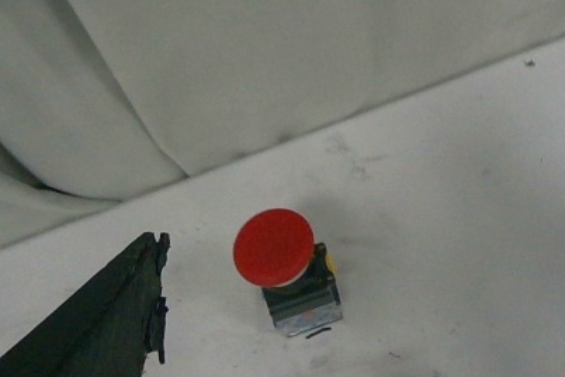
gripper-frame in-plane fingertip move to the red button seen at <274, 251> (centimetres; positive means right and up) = [-3, -11]
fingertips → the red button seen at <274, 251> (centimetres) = 16
